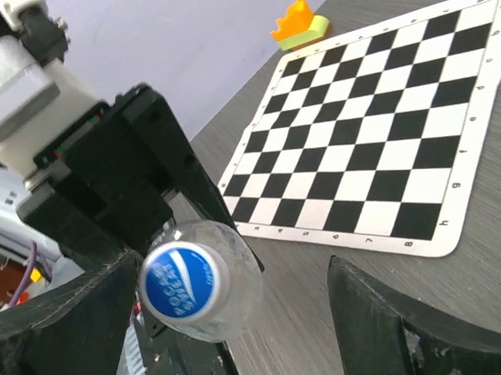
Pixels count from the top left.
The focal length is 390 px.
<question>How far left or right should I steer the arm to line up with the blue cap?</question>
<answer>0.018 m to the left or so.</answer>
